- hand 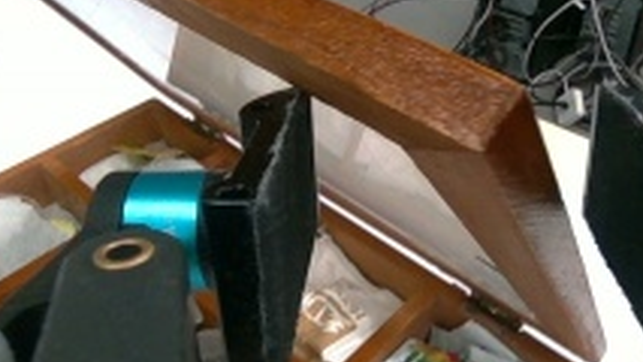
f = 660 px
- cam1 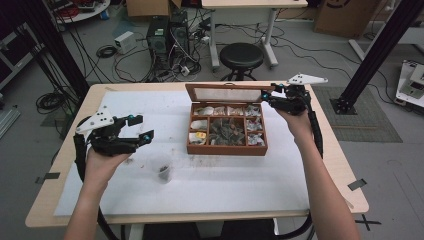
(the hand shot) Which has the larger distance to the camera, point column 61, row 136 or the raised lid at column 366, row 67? point column 61, row 136
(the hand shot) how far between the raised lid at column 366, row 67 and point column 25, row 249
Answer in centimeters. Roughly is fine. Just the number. 23
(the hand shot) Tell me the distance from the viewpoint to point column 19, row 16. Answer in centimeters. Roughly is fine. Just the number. 54
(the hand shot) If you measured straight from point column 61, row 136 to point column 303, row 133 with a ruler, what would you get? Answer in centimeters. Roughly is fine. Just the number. 35
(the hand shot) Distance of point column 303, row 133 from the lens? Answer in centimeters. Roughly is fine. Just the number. 11
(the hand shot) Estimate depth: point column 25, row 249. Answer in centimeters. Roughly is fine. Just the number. 28
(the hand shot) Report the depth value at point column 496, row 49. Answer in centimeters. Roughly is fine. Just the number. 163
